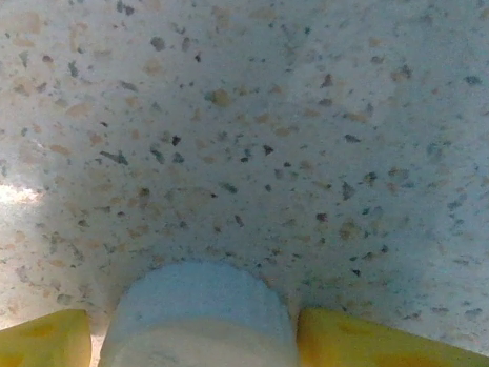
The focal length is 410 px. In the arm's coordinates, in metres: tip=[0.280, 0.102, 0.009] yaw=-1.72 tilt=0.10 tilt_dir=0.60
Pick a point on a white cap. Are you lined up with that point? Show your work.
White cap: pixel (201, 342)
Where the gripper would land: (192, 329)
Gap right in the image ~ 0.002 m
Gap up in the image ~ 0.011 m, ignoring height (the point only appears below the landing spot because of the viewpoint)
Image right, in the arm's axes = (cos(yaw), sin(yaw)) = (cos(-1.72), sin(-1.72)) = (-0.149, -0.989)
Image up, in the arm's axes = (-sin(yaw), cos(yaw)) = (0.989, -0.149)
Move = gap right * image right + gap up * image up = 0.002 * (-0.149, -0.989) + 0.011 * (0.989, -0.149) = (0.011, -0.004) m
Target = tip + move = (0.280, 0.102) + (0.011, -0.004) = (0.291, 0.098) m
Distance to move = sqrt(0.011**2 + (-0.004)**2) = 0.012 m
Lined up (within 0.02 m)? 0.012 < 0.02, so yes
